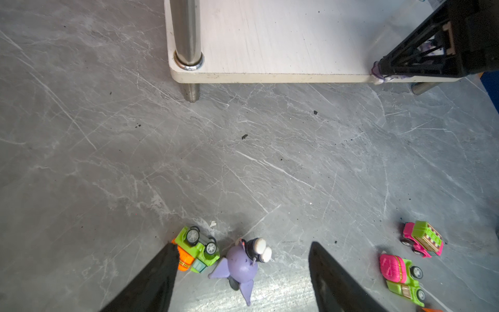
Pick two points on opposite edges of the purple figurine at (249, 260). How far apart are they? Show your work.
Physical size ≈ 6.2 cm
Endpoints: (231, 287), (264, 240)
Apparent size = sqrt((264 - 231)^2 + (287 - 240)^2) = 57 px
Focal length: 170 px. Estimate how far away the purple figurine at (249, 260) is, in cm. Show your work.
Depth = focal length * physical size / apparent size = 170 * 6.2 / 57 = 18.5 cm
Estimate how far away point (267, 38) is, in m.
0.221
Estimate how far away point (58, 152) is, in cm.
19.2
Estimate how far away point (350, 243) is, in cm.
24.4
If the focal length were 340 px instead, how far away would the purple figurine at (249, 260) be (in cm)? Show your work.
Depth = focal length * physical size / apparent size = 340 * 6.2 / 57 = 37.0 cm
